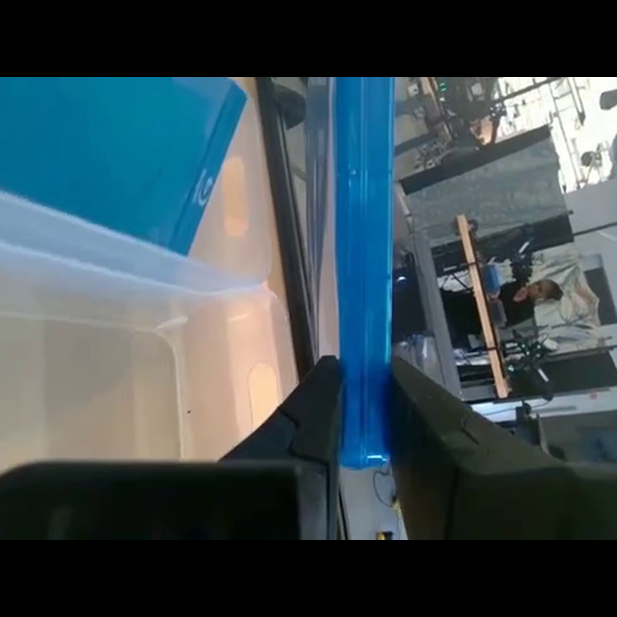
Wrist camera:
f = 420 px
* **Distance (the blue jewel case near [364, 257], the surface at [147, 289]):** 20.9 cm.
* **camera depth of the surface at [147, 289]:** 26.4 cm.
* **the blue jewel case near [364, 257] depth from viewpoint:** 9.0 cm.
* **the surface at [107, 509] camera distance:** 3.6 cm.
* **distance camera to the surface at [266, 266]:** 40.6 cm.
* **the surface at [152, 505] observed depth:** 3.5 cm.
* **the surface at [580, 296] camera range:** 331.3 cm.
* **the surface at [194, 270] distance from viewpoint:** 21.4 cm.
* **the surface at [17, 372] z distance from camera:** 19.3 cm.
